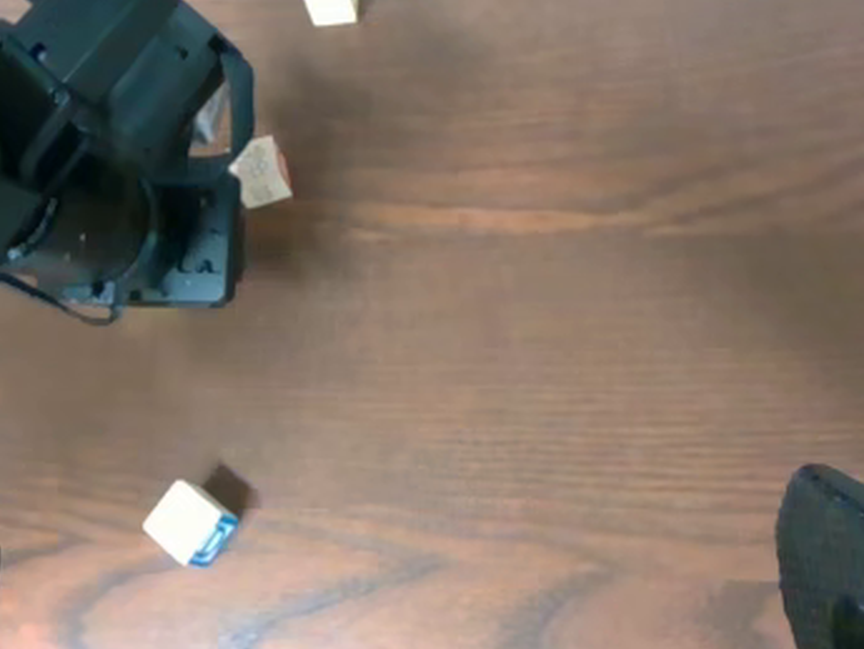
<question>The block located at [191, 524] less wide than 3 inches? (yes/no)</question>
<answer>Yes</answer>
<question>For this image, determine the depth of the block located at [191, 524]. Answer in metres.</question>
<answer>0.408</answer>
